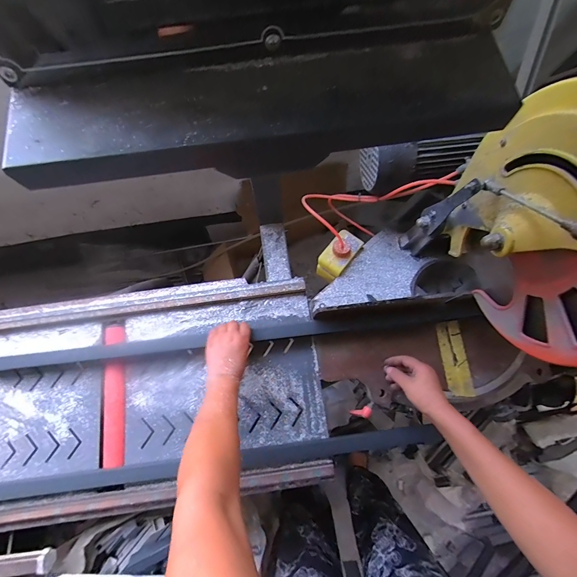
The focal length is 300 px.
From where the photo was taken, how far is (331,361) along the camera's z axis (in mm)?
635

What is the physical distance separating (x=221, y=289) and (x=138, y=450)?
356 millimetres

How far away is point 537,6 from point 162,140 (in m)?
0.703

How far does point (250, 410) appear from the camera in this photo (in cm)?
61.5

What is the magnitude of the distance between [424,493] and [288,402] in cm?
94.2

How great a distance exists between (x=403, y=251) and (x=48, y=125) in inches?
25.08

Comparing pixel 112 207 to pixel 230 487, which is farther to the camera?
pixel 112 207

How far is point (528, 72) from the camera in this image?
556 mm

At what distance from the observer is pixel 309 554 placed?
644mm

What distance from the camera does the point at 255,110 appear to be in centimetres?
21.1

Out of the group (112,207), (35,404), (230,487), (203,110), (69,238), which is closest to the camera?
(203,110)

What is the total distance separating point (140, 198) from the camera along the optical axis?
109.5cm

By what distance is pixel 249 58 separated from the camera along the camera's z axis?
22.1 cm

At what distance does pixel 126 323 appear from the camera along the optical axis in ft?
2.190

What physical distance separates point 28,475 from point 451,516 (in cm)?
134.4

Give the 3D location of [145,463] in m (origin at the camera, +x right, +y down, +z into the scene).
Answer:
(-0.276, 0.338, 0.587)

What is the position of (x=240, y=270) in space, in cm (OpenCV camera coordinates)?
(-20.2, -7.4, 127.3)

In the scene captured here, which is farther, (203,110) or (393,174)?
(393,174)

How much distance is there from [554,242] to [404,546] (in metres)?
0.660

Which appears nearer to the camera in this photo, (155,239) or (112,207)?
(112,207)

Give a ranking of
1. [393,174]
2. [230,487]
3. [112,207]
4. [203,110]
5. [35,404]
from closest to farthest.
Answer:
1. [203,110]
2. [230,487]
3. [393,174]
4. [35,404]
5. [112,207]

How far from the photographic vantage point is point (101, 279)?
1.433m

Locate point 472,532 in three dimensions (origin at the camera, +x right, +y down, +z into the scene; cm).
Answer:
(68.5, 90.5, 112.6)
